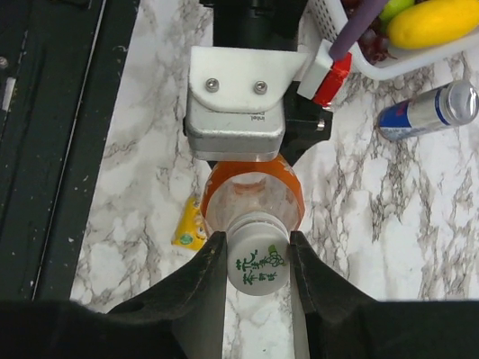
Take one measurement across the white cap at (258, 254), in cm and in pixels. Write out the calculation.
True span ≈ 3.5 cm
Opposite edges: (257, 211), (259, 295)
Apparent span = √((259 - 257)² + (295 - 211)²) = 84 px
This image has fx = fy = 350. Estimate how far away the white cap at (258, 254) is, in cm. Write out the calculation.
Depth = focal length · true span / apparent span = 350 · 3.5 / 84 = 14.6 cm
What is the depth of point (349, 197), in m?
0.507
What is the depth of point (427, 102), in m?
0.424
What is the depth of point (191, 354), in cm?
7.2
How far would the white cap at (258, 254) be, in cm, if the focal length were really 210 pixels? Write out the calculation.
Depth = focal length · true span / apparent span = 210 · 3.5 / 84 = 8.8 cm
